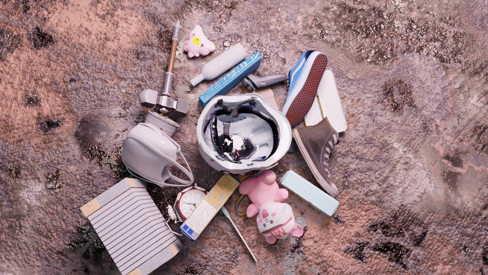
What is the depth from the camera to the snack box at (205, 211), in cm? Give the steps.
Edges: (233, 177), (185, 235)
Actual span parallel to the image plane ≈ 21.4 cm
Apparent span = √((233 - 185)² + (235 - 177)²) = 75 px
Focal length ≈ 350 px
Distance from the camera = focal length × actual span / apparent span = 350 × 21.4 / 75 = 99.9 cm
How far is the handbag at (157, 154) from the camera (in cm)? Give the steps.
Edges: (128, 133), (191, 184)
Actual span parallel to the image plane ≈ 23.8 cm
Apparent span = √((191 - 128)² + (184 - 133)²) = 81 px
Distance from the camera = focal length × actual span / apparent span = 350 × 23.8 / 81 = 102.8 cm
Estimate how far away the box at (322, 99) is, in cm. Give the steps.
Edges: (331, 69), (332, 126)
Actual span parallel to the image plane ≈ 18.1 cm
Apparent span = √((332 - 331)² + (126 - 69)²) = 57 px
Distance from the camera = focal length × actual span / apparent span = 350 × 18.1 / 57 = 111.1 cm
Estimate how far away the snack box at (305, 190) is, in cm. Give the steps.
Edges: (282, 175), (335, 211)
Actual span parallel to the image plane ≈ 18.8 cm
Apparent span = √((335 - 282)² + (211 - 175)²) = 64 px
Distance from the camera = focal length × actual span / apparent span = 350 × 18.8 / 64 = 102.8 cm
